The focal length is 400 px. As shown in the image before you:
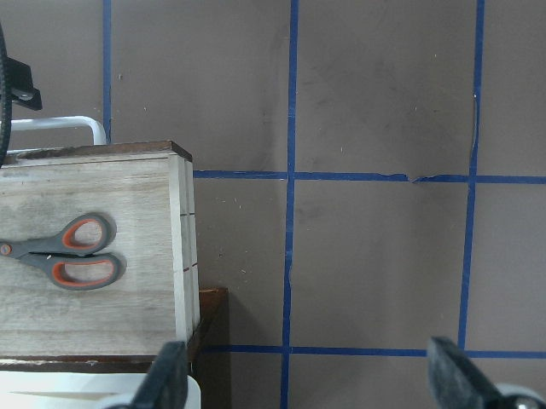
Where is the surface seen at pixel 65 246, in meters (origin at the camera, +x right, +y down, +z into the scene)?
(-0.212, 0.041, 0.401)

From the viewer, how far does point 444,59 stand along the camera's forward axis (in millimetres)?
505

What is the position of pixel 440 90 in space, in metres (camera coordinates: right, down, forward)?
(0.214, -0.148, 0.509)

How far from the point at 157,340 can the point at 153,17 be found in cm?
39.6

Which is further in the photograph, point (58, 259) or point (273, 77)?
point (273, 77)

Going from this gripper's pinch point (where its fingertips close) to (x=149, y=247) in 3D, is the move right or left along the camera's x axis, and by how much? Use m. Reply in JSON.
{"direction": "left", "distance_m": 0.141}

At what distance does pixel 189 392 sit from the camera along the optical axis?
1.055ft

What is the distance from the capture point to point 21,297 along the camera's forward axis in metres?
0.41

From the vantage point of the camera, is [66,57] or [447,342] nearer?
[447,342]

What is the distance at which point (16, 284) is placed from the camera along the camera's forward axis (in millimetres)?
412

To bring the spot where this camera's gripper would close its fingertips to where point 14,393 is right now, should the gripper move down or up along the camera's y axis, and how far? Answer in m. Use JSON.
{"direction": "down", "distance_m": 0.092}

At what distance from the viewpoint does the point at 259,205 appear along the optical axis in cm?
52.6

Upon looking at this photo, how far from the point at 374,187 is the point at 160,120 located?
0.962 ft

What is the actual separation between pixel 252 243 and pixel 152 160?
20.0cm

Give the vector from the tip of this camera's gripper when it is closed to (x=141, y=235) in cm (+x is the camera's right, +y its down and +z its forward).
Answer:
(-15.0, -2.7, 25.0)

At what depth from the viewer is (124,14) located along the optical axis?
509 mm

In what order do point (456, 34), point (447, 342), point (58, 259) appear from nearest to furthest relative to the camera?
point (447, 342), point (58, 259), point (456, 34)

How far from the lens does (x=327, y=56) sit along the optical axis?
50.8 centimetres

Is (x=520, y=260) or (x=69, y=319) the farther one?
(x=520, y=260)

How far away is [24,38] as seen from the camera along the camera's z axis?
20.20 inches

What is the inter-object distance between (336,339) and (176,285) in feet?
0.89

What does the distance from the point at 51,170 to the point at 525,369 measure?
2.108 feet

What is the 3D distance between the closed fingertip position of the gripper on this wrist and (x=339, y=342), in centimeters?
40.8

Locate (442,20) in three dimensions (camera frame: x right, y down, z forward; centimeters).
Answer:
(21.3, -23.6, 50.1)

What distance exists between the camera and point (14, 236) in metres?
0.41

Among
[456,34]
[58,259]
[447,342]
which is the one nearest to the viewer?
[447,342]

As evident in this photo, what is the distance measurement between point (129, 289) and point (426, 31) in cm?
47.1
